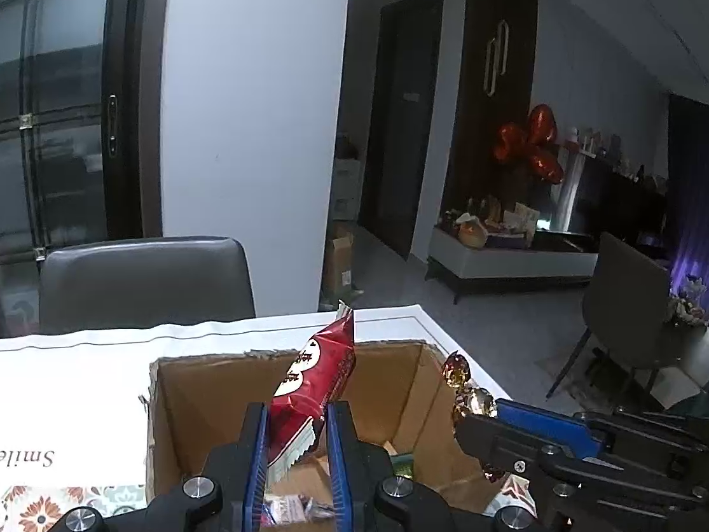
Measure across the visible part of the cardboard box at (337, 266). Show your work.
Real span: about 29.9 cm
Endpoints: (337, 296), (339, 223)
Apparent span = sqrt((339 - 337)^2 + (296 - 223)^2) = 73 px
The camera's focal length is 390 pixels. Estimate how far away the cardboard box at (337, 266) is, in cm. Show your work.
Distance = focal length * real span / apparent span = 390 * 29.9 / 73 = 159.7 cm
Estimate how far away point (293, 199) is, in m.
1.340
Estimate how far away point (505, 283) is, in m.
2.487
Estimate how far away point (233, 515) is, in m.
0.072
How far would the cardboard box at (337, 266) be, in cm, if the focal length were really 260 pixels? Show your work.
Distance = focal length * real span / apparent span = 260 * 29.9 / 73 = 106.5 cm
